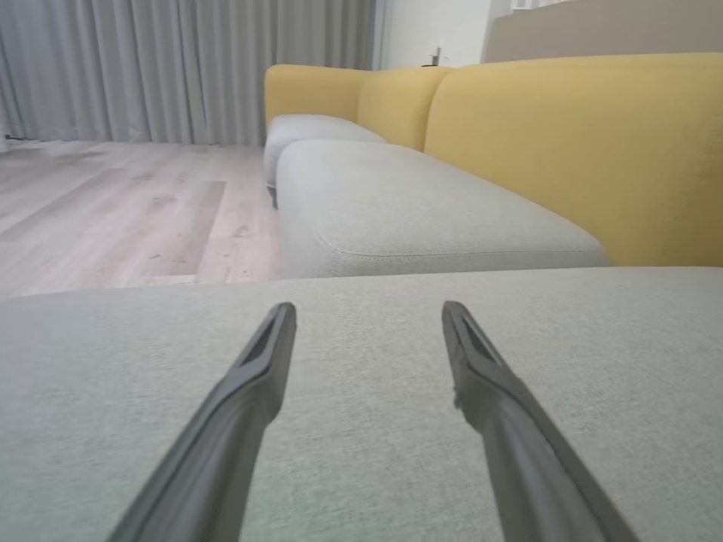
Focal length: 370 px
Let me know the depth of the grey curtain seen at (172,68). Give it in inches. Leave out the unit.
119

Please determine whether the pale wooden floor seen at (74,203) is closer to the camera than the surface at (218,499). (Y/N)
N.

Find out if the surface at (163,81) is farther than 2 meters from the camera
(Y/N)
Y.

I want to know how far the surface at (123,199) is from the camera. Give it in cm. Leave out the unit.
172

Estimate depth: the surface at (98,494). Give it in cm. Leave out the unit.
16

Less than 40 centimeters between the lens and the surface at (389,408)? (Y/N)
Y.

